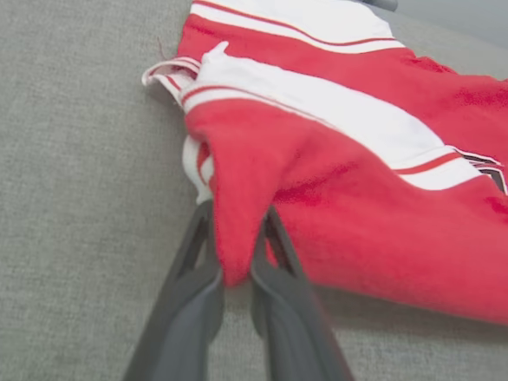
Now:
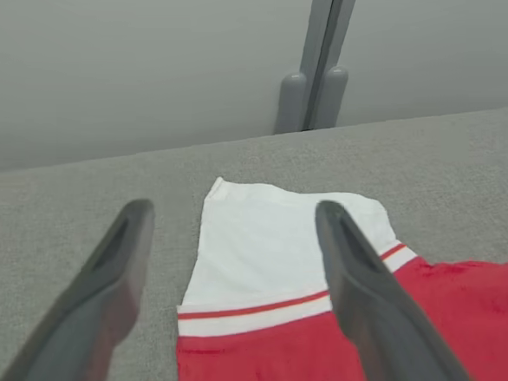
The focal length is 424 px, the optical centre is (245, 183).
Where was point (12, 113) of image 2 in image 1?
out of view
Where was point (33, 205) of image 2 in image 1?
out of view
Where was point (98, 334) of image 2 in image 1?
on the gripper
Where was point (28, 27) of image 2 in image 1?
out of view
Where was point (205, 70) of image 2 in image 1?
out of view
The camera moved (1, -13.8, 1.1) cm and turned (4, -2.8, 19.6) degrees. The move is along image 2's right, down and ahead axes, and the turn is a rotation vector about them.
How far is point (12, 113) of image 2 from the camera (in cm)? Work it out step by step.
Same point in image 1: out of view, so can't triangulate
Estimated depth ≈ 60.2 cm
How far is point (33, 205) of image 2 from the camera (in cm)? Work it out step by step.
Same point in image 1: out of view, so can't triangulate
Estimated depth ≈ 33.3 cm
